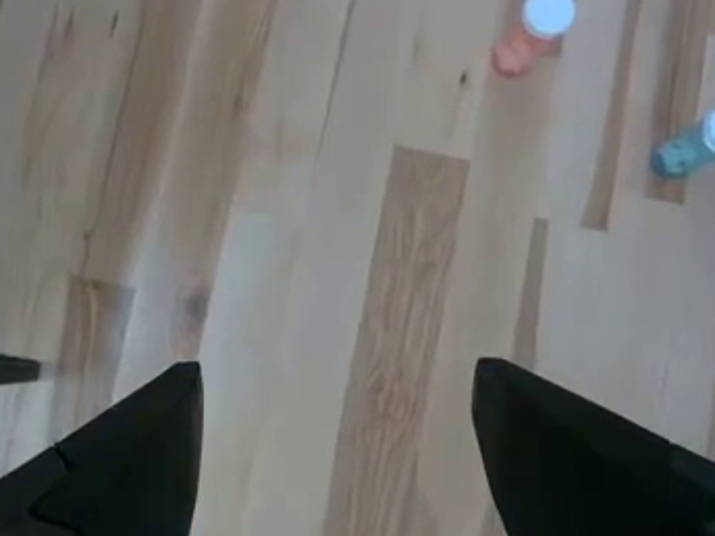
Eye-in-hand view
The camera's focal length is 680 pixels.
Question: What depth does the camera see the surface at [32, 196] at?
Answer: Roughly 37.9 centimetres.

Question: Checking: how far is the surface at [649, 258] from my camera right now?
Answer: Roughly 42.4 centimetres.

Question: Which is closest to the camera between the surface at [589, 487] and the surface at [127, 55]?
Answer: The surface at [589, 487].

